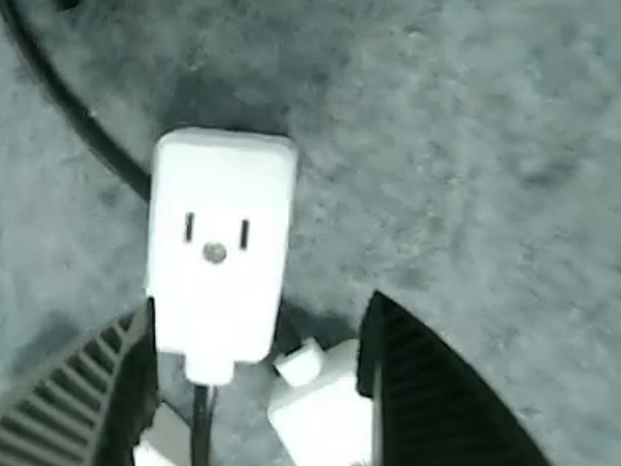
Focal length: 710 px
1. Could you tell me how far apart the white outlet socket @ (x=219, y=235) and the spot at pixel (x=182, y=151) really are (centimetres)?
2 centimetres
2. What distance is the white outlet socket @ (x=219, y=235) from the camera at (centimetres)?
16 centimetres
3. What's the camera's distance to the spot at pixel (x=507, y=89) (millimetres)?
159 millimetres
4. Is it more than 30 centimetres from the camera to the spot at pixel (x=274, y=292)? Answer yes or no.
no
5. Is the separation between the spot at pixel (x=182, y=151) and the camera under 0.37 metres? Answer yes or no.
yes
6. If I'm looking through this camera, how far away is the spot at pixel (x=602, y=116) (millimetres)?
160 millimetres
